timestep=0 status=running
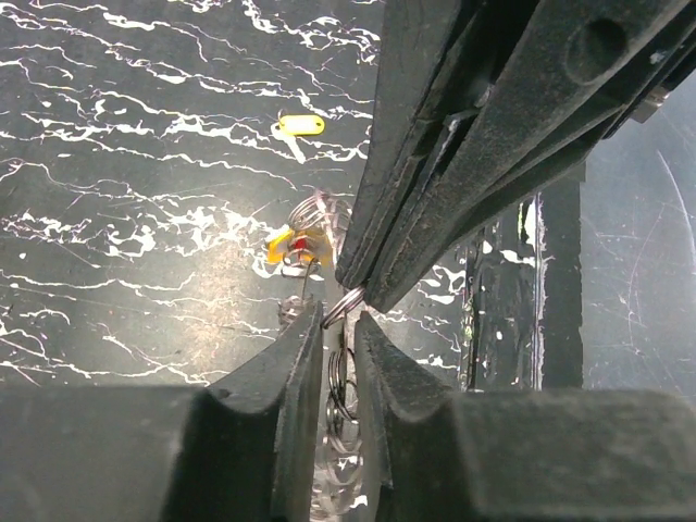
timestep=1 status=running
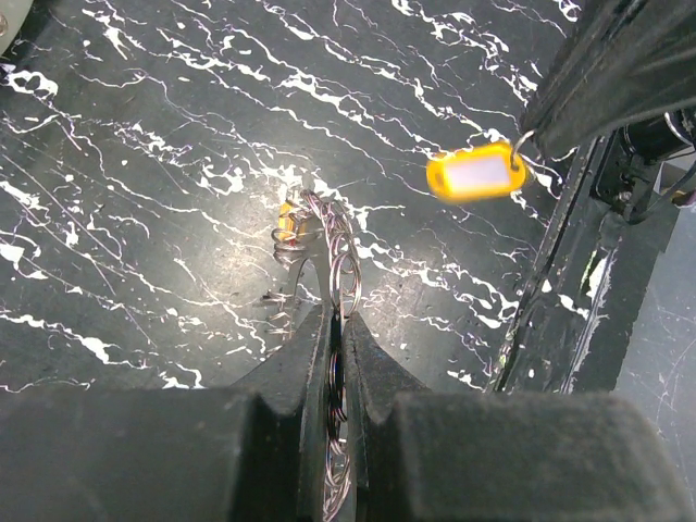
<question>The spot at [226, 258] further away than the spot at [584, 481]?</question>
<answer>yes</answer>
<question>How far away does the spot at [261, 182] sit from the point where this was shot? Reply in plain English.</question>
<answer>It's 416 millimetres away.</answer>
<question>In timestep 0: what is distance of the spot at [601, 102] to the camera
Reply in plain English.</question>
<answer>Around 101 millimetres.</answer>
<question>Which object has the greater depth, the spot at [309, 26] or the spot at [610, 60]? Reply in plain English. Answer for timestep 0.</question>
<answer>Probably the spot at [309, 26].</answer>
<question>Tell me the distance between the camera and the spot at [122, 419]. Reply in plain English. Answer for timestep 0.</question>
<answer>Its depth is about 32 millimetres.</answer>
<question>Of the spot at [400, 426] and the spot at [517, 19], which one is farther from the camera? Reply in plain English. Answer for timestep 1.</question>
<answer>The more distant is the spot at [517, 19].</answer>
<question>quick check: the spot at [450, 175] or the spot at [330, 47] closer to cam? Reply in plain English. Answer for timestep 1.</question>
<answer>The spot at [450, 175] is nearer the lens.</answer>
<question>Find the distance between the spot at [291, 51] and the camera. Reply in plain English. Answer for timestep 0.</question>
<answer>Maybe 483 millimetres.</answer>
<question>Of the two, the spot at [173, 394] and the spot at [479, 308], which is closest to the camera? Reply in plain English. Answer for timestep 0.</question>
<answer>Pretty sure it's the spot at [173, 394].</answer>
